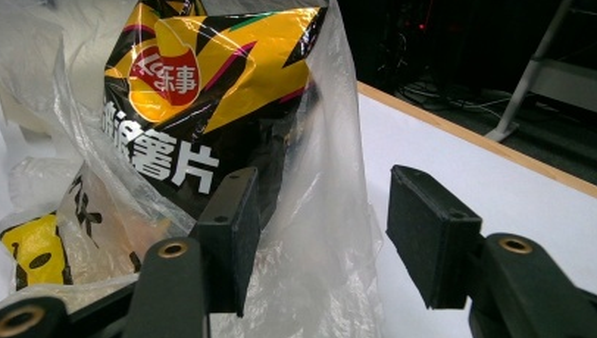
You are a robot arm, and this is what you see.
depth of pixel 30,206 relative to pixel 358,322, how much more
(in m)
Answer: Depth difference is 0.056 metres.
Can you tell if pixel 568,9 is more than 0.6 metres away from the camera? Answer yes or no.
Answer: Yes.
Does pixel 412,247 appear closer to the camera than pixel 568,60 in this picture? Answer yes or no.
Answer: Yes.
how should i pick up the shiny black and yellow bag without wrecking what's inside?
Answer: grip it gently by a crimped edge or loose corner so you don't crush the contents.
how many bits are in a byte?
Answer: eight
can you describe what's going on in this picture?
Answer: two black gripper fingers are open over a white table with a wooden edge. on the left, a clear plastic bag holds a black and yellow lay's-style chip bag with chinese writing, plus some other packaging. the background is dark, with some cables and a metal leg on the floor.
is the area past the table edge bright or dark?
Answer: mostly dark
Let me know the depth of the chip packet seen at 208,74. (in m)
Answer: The depth is 0.141 metres.
